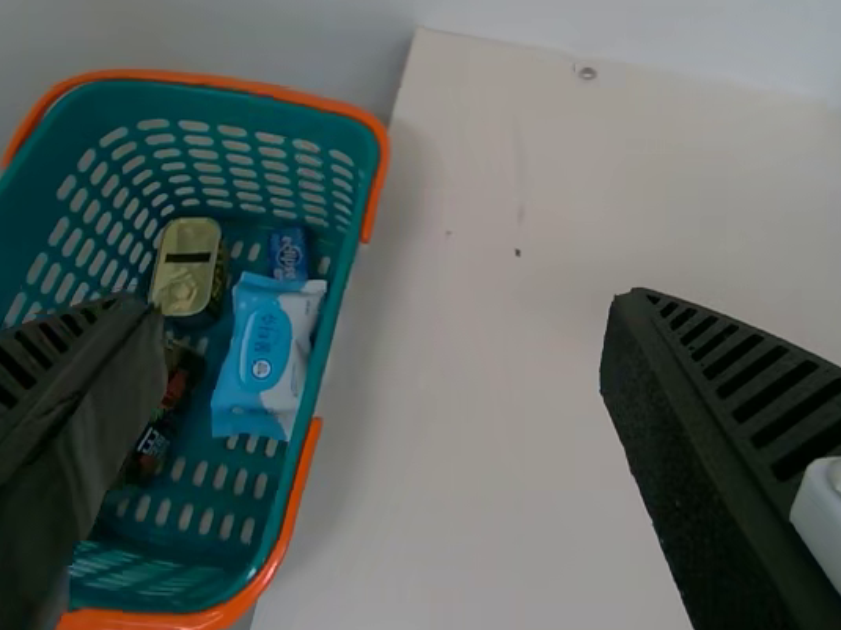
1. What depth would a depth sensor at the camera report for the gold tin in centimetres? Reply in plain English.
The camera is 57.3 centimeters from the gold tin.
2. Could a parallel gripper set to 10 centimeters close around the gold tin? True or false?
true
